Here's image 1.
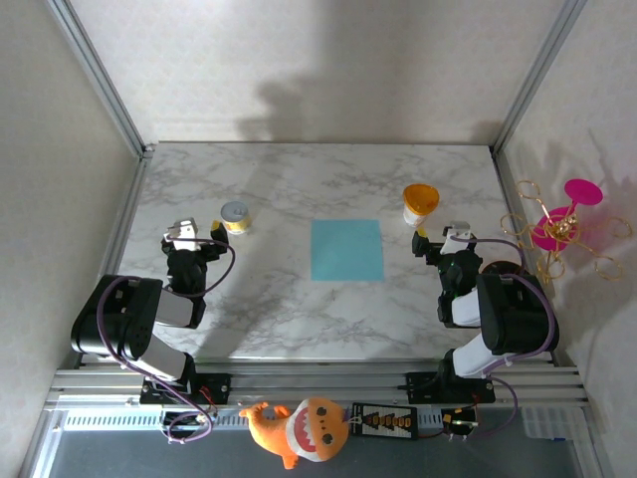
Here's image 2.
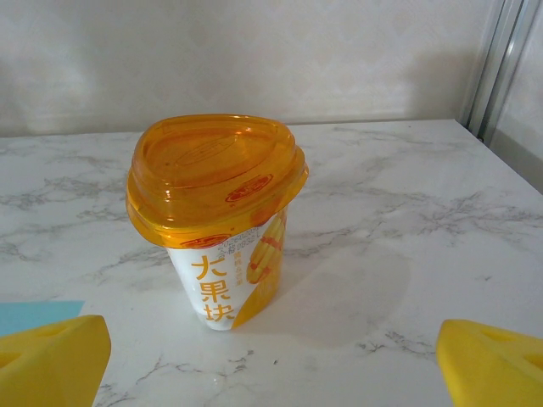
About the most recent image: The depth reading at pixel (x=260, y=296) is 21.1 cm.
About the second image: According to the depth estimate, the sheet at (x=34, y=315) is 22.5 cm from the camera.
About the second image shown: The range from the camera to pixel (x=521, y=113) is 41.7 cm.
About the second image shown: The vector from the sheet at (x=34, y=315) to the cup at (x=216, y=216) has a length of 17.4 cm.
